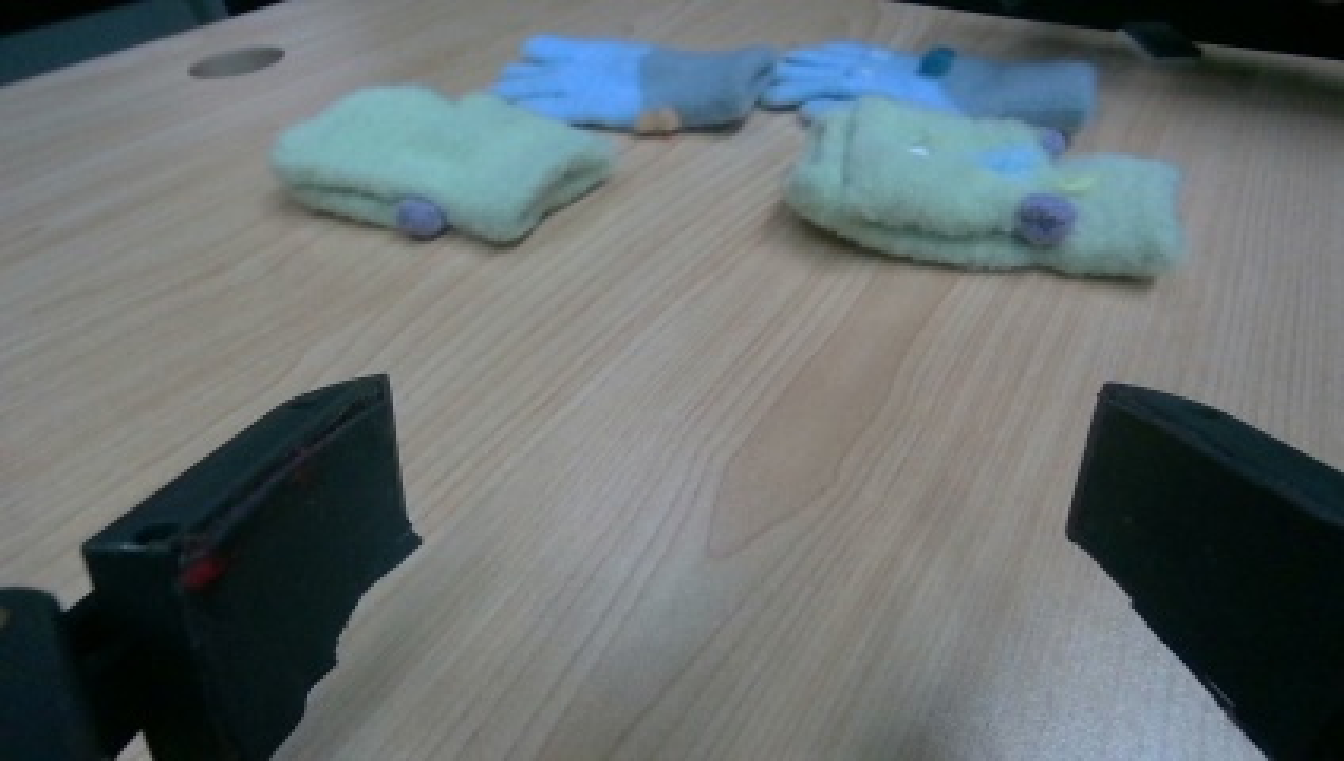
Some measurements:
The maximum extent of the pale green fuzzy sock at (946,188) is roughly 0.11 metres.
The distance of the mitten at (413,163) from the pale green fuzzy sock at (946,188) is about 0.18 metres.
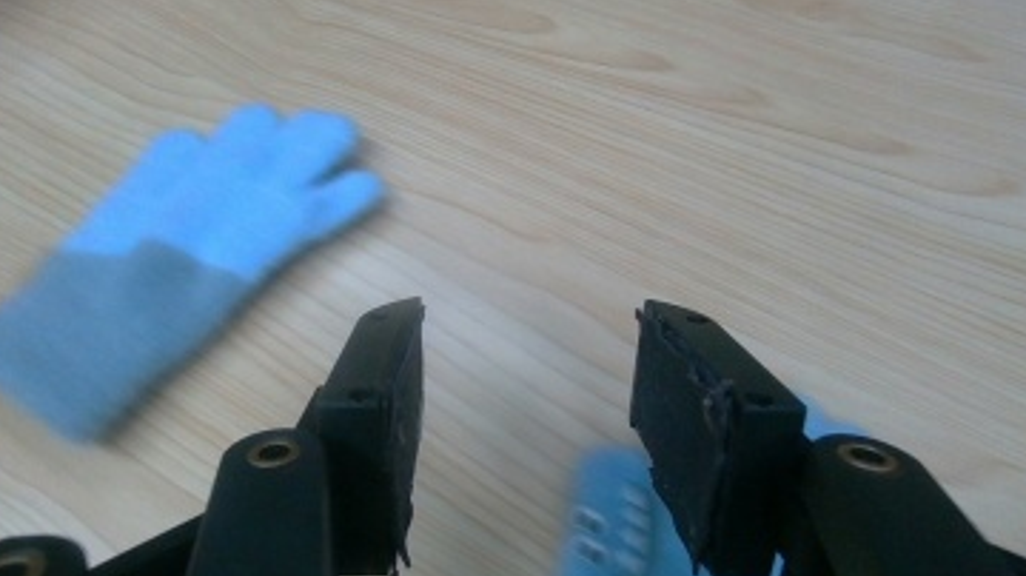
The maximum extent of the blue glove at (229,198) is roughly 0.13 metres.
